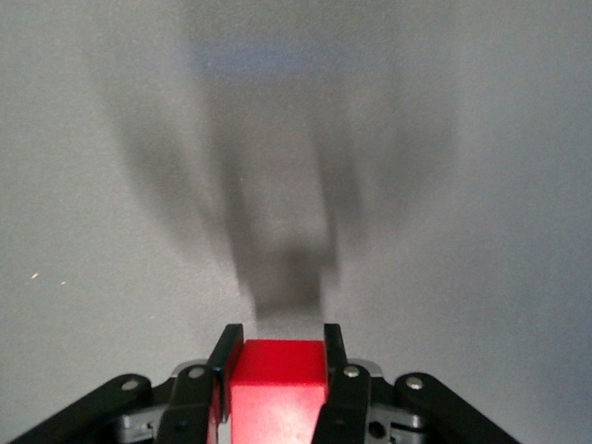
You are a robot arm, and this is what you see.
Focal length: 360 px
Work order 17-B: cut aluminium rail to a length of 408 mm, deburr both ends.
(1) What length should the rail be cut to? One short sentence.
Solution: The rail should be cut to 408 mm.
(2) Report the depth value at the red cube at [275, 384]. Give it in cm. Return JSON.
Solution: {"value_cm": 12.3}
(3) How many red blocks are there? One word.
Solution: One
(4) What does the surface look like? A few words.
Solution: Plain, smooth and grey
(5) I'm trying to figure out if the spot at [158, 30] or the spot at [179, 197] is closer to the camera. Which? Return JSON.
Solution: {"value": "spot at [158, 30]"}
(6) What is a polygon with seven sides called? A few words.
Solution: A heptagon
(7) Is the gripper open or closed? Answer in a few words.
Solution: Closed on a block
